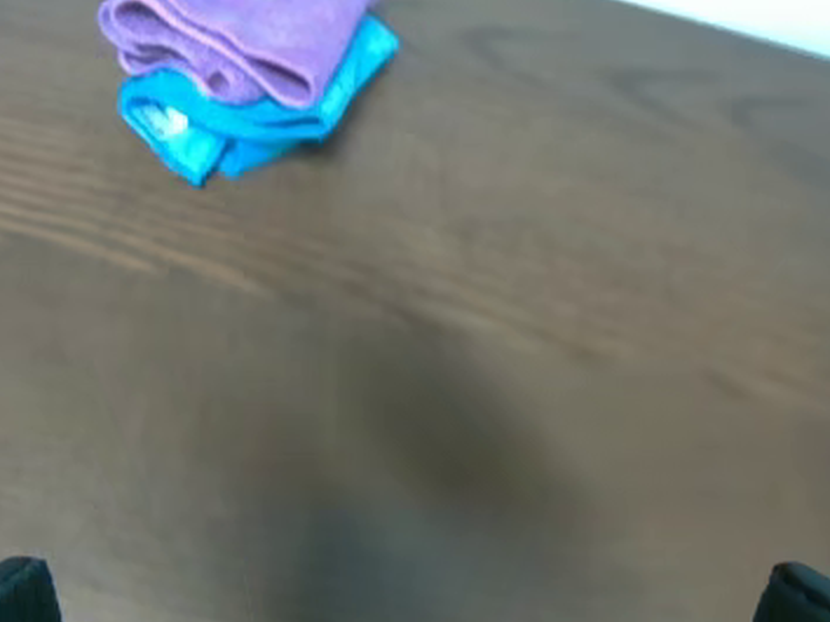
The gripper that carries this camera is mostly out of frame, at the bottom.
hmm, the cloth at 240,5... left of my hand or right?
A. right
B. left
B. left
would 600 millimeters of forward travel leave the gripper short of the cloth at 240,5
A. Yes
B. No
B. No
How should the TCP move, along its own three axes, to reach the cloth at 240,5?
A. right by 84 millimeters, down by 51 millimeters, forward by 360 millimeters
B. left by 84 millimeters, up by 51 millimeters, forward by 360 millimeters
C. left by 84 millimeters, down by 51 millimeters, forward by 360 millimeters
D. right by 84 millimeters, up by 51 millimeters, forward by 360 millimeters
B. left by 84 millimeters, up by 51 millimeters, forward by 360 millimeters
